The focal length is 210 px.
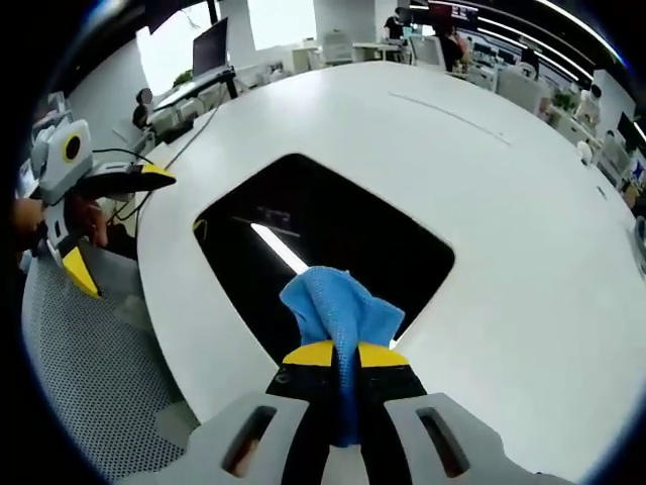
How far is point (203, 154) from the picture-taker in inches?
12.06

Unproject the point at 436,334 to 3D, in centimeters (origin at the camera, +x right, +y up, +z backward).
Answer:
(7.0, -6.2, -12.8)

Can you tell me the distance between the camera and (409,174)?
0.220 m

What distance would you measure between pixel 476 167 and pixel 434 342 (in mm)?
236

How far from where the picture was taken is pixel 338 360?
0.303 ft

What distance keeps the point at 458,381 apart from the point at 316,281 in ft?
0.399

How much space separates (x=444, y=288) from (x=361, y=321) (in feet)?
0.247

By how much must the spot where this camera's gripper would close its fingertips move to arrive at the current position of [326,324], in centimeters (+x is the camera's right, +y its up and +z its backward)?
(-1.6, 1.4, 1.8)

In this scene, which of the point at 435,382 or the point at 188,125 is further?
the point at 188,125

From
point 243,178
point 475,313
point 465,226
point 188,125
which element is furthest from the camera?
point 188,125

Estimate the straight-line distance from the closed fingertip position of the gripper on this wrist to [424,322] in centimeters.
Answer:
5.1

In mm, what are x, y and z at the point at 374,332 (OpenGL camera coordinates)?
(23, -51, -117)

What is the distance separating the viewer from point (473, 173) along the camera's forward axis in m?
0.220

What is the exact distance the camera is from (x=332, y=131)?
287 millimetres

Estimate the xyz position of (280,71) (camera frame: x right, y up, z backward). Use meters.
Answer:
(-1.215, 3.812, -3.334)

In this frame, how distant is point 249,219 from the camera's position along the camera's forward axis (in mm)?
195

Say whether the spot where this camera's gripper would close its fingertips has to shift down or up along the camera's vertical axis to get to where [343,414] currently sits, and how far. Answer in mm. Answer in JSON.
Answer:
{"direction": "down", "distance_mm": 25}

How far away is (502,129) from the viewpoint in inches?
12.41

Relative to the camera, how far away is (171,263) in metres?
0.181

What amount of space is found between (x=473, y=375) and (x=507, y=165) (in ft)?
1.003

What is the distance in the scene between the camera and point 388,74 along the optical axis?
56.5 centimetres

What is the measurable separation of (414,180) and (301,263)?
5.89 inches

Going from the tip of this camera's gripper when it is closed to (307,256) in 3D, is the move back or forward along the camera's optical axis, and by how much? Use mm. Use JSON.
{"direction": "forward", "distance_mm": 39}

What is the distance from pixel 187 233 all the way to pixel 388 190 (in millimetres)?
227

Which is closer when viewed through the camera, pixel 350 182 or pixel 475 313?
pixel 475 313

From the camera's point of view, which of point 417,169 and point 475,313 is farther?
point 417,169

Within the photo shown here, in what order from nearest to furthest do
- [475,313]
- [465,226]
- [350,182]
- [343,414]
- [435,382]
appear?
[343,414], [435,382], [475,313], [465,226], [350,182]
